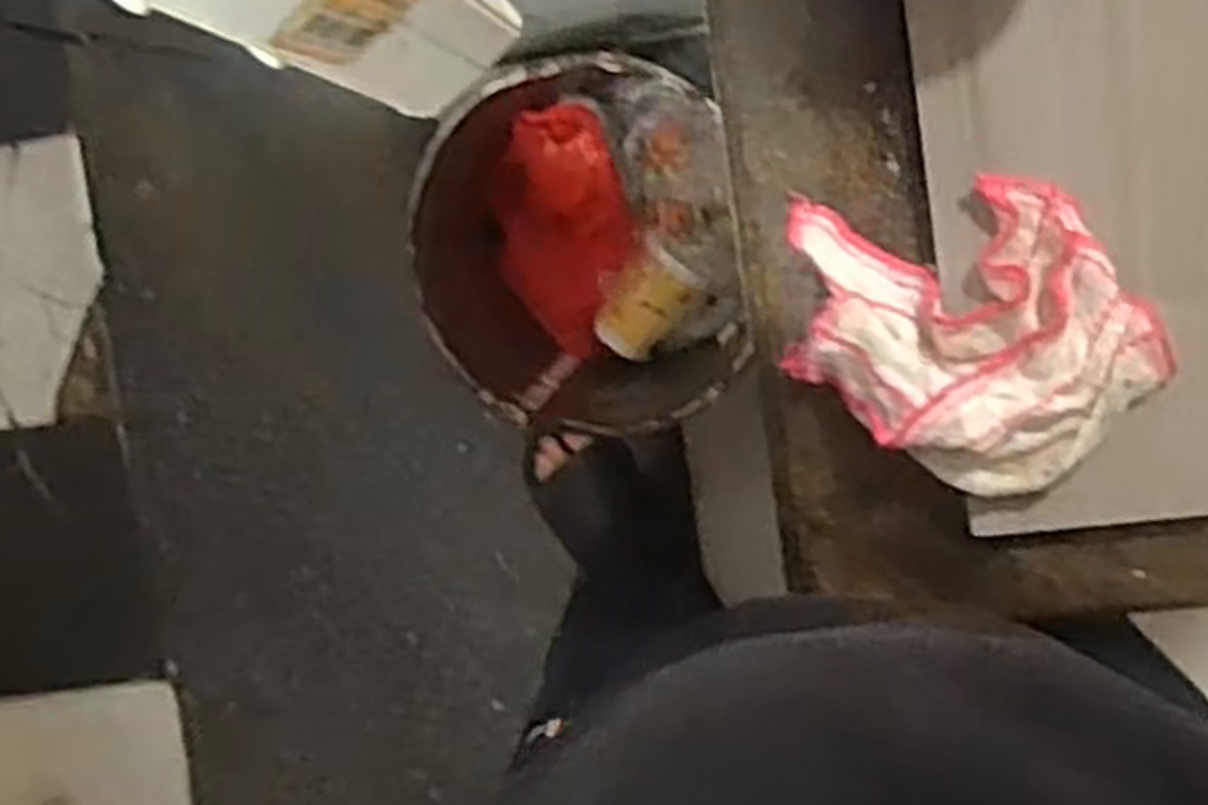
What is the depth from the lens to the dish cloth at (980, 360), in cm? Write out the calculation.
Edge pixels: (782, 358), (1174, 355)
Real size parallel to the image plane ≈ 18.6 cm
Size in pixels = √((1174 − 782)² + (358 − 355)²) = 392 px
Focal length ≈ 1310 px
Depth = focal length × real size / size in pixels = 1310 × 18.6 / 392 = 62.2 cm
